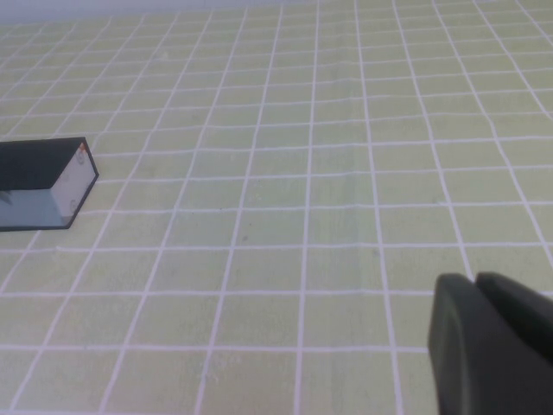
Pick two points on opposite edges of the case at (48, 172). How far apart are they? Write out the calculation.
Physical size ≈ 7.1 cm
Edge pixels: (47, 139), (50, 229)
Apparent size = sqrt((50 - 47)^2 + (229 - 139)^2) = 90 px
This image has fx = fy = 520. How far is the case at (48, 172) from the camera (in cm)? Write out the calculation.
Depth = focal length * physical size / apparent size = 520 * 7.1 / 90 = 41.0 cm
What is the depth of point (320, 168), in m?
0.417
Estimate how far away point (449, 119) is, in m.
0.458
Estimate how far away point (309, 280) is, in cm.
32.5
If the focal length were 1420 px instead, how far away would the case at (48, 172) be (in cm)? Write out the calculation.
Depth = focal length * physical size / apparent size = 1420 * 7.1 / 90 = 112.0 cm
